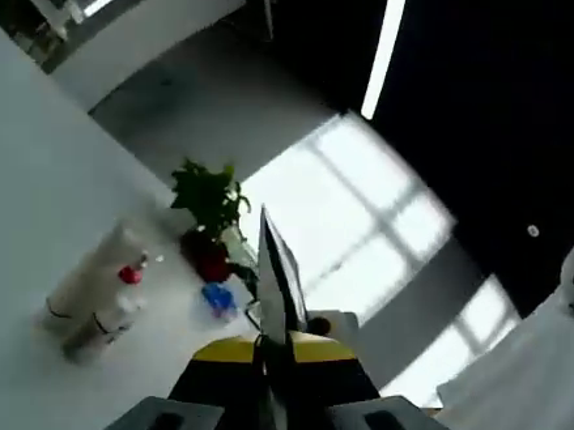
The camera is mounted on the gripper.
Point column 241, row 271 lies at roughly 149 centimeters from the camera.
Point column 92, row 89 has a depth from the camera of 207 centimeters.
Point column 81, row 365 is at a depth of 23 centimeters.
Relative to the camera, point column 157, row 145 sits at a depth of 265 centimeters.
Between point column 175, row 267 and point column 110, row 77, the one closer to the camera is point column 175, row 267.
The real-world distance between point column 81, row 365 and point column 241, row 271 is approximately 126 centimeters.
